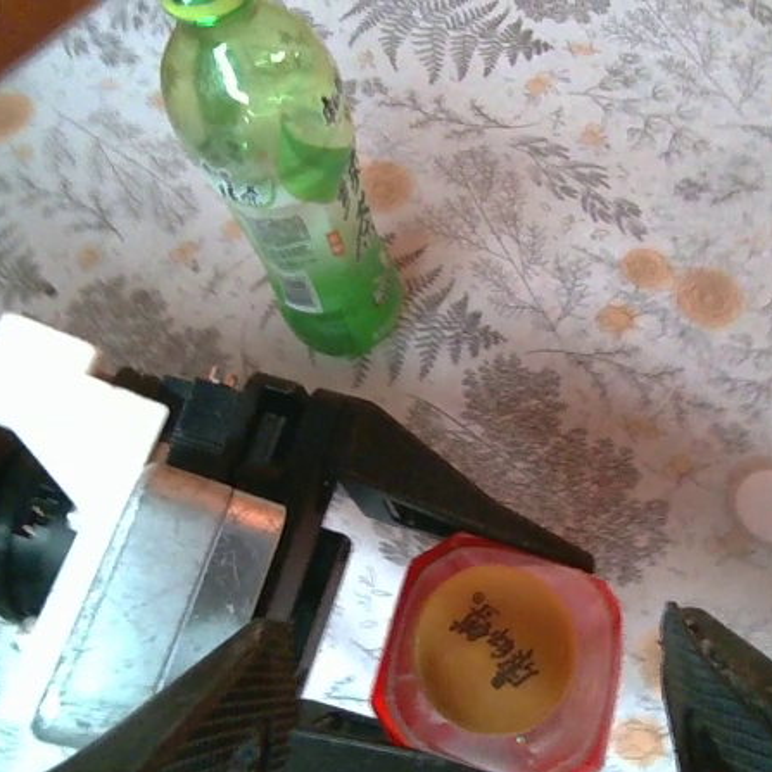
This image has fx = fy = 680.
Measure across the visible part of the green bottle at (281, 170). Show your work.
Physical span ≈ 5.4 cm
Opposite edges: (221, 191), (353, 147)
Apparent span = √((353 − 221)² + (191 − 147)²) = 139 px
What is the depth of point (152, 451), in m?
0.11
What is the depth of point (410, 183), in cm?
43.3
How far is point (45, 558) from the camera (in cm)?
17.0
